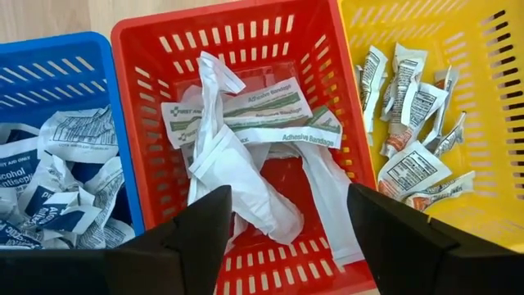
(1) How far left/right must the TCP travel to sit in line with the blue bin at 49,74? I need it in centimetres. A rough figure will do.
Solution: Seen from the wrist camera, the blue bin at 49,74 is offset from the fingertips by 13 cm left.
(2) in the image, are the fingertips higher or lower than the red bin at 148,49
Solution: In the image, the fingertips appear lower than the red bin at 148,49.
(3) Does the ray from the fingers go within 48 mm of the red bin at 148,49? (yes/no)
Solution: no
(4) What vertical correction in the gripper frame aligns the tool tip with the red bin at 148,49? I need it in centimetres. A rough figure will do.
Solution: For the arm to point straight at the red bin at 148,49, its up/down shift in the end effector's frame is 6 cm up.
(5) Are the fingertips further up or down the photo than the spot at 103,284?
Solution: In the photo, the fingertips appear further up.
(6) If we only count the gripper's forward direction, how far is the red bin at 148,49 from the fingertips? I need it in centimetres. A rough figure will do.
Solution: Depth-wise, along the approach, the red bin at 148,49 lies in front of the fingers by 6 cm.
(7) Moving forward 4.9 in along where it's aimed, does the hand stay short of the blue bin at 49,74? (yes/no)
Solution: no
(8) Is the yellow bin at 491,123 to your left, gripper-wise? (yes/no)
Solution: no
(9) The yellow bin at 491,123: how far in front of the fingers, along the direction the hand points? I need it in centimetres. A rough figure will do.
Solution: The approach depth from the fingertips to the yellow bin at 491,123 is about 7 cm.
